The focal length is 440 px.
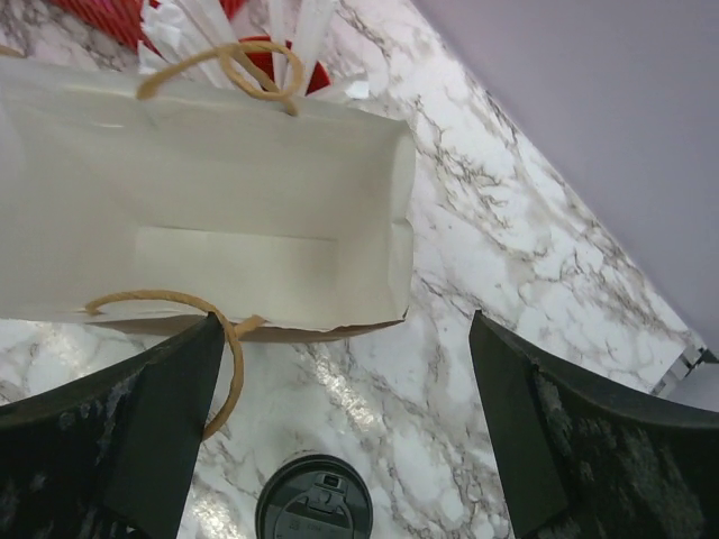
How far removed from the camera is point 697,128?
0.408 metres

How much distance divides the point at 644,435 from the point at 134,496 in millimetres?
96

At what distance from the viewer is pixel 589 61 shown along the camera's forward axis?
0.446 meters

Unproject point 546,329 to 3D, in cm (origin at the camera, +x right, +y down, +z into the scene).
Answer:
(21.8, 6.9, 52.2)

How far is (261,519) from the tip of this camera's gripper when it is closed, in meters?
0.251

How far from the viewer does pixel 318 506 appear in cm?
33.0

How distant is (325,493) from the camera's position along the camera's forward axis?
1.093 feet

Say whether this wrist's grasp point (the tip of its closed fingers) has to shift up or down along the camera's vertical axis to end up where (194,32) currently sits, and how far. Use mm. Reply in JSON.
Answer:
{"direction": "up", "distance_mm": 179}

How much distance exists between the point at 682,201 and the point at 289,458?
491mm

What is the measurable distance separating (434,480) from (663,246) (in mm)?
382

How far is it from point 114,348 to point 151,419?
1.265 feet

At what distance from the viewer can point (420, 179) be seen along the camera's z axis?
1.734 ft

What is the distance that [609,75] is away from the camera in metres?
0.440

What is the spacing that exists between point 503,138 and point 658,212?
199 mm

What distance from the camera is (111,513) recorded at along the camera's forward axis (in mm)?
85

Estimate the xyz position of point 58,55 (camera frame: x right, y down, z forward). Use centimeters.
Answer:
(-33.0, -23.5, 47.4)

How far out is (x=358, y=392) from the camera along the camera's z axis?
0.467 m

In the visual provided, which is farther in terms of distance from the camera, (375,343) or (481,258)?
(481,258)

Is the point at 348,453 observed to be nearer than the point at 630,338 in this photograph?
Yes

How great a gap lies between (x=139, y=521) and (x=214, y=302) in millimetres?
378

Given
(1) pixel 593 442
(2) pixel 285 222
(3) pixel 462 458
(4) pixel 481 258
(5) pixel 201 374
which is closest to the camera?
(1) pixel 593 442

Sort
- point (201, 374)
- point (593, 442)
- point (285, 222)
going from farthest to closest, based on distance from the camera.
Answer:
point (285, 222) → point (201, 374) → point (593, 442)

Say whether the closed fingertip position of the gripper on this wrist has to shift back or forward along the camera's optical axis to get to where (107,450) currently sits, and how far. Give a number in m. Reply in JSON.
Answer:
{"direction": "back", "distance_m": 0.066}

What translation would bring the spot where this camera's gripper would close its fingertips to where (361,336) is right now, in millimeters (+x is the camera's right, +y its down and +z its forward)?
(5, 50, 329)

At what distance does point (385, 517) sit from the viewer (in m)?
0.448

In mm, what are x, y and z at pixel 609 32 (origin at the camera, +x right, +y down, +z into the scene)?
(234, -228, 413)
